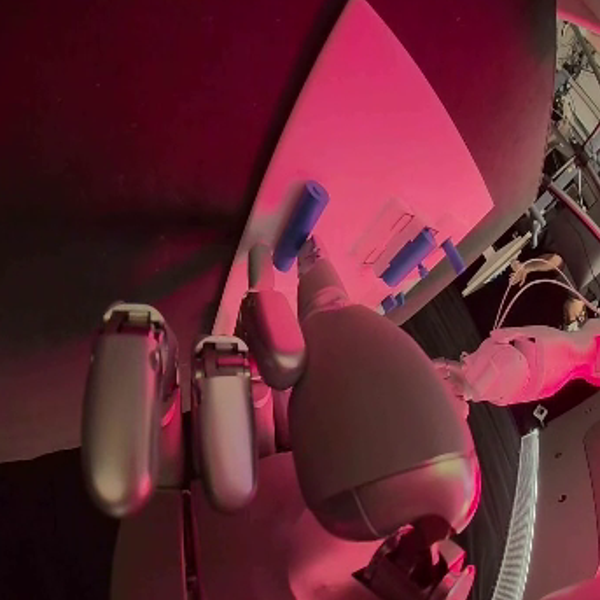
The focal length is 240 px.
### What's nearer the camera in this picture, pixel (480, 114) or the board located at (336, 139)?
The board located at (336, 139).

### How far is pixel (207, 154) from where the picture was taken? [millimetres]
Roughly 89 millimetres.

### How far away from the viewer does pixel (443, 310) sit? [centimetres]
Roughly 210.2 centimetres.

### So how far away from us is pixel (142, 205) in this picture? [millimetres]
Roughly 90 millimetres.

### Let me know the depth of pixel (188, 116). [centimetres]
Roughly 7.3 centimetres.

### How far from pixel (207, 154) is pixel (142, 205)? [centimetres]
Roughly 3.5 centimetres.

